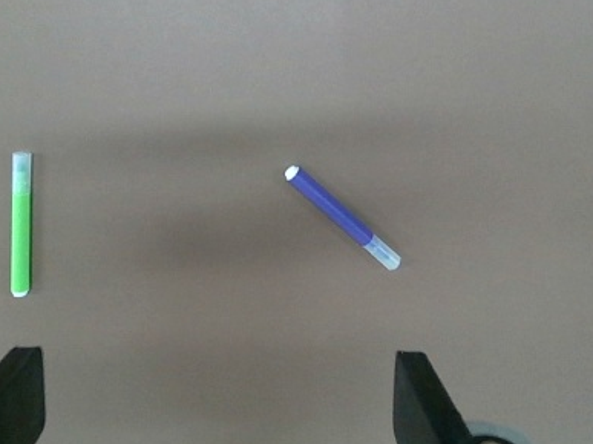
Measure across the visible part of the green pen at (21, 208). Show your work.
Actual span ≈ 13.3 cm
Edge pixels: (21, 152), (21, 296)
Span in pixels = 296 - 152 = 144 px
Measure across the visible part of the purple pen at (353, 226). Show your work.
Actual span ≈ 13.5 cm
Edge pixels: (287, 168), (397, 265)
Span in pixels = sqrt((397 - 287)^2 + (265 - 168)^2) = 147 px
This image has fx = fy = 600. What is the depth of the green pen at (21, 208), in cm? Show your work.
Distance = focal length * actual span / span in pixels = 600 * 13.3 / 144 = 55.4 cm
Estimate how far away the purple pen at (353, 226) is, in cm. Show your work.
Distance = focal length * actual span / span in pixels = 600 * 13.5 / 147 = 55.1 cm
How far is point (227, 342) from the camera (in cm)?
55.3
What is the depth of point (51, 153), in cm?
51.4
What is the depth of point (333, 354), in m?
0.557
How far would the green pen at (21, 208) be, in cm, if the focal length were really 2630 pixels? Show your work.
Distance = focal length * actual span / span in pixels = 2630 * 13.3 / 144 = 242.9 cm
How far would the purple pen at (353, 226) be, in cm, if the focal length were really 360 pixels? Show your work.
Distance = focal length * actual span / span in pixels = 360 * 13.5 / 147 = 33.1 cm
